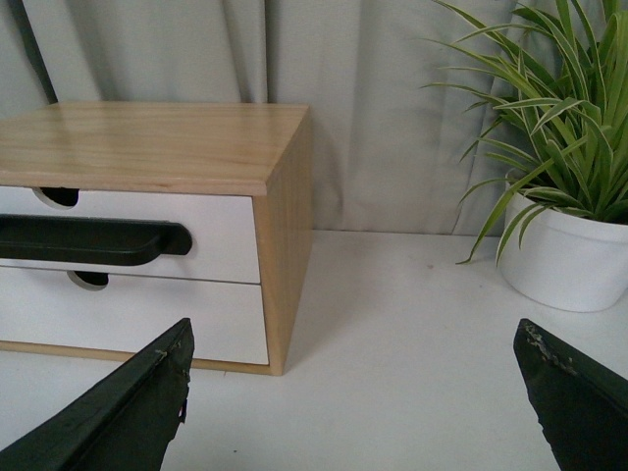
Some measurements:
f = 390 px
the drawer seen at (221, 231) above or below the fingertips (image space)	above
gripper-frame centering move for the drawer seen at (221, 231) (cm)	8.1 to the left; 7.6 down
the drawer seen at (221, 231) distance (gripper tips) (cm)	21.9
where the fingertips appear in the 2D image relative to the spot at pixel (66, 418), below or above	above
